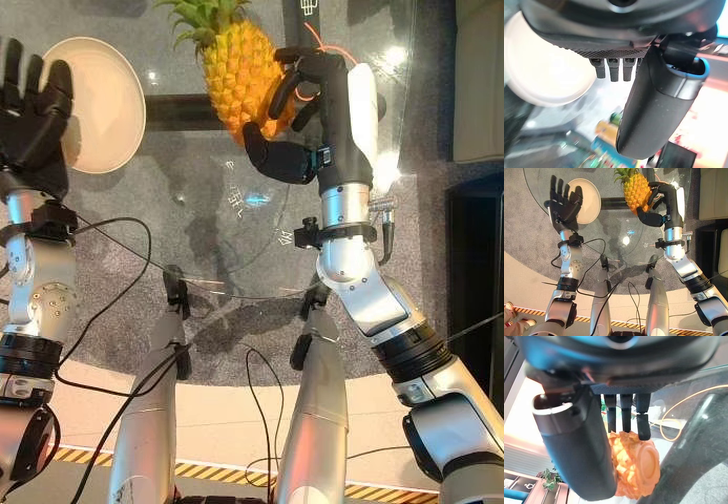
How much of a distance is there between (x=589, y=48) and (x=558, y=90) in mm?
200

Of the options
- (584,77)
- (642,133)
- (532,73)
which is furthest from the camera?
(584,77)

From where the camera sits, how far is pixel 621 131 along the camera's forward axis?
84 mm

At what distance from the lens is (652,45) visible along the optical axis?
0.201 ft

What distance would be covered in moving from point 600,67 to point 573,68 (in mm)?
127

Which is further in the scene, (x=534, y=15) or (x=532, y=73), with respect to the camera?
(x=532, y=73)

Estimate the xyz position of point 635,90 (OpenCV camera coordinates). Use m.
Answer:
(0.010, 0.001, 0.067)

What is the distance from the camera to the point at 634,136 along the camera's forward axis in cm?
7.4

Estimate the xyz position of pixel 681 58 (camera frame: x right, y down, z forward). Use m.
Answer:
(0.031, -0.016, 0.055)

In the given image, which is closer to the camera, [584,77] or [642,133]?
[642,133]

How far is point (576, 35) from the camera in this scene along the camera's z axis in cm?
5.2

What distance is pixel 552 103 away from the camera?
0.23 m

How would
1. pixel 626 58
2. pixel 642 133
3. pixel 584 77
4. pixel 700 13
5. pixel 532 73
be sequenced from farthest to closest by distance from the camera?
pixel 584 77 > pixel 532 73 > pixel 626 58 > pixel 642 133 > pixel 700 13

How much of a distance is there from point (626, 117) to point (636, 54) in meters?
0.05

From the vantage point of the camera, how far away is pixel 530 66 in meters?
0.17

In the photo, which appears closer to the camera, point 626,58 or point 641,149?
point 641,149

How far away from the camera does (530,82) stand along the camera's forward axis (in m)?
0.18

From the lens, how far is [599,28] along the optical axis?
0.155 feet

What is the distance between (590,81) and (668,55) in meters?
0.26

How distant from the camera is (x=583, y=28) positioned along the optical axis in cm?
4.8

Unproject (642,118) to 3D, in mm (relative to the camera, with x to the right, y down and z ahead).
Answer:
(13, 18, 64)

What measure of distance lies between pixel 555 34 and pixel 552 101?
0.21 metres

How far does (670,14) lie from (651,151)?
87 millimetres
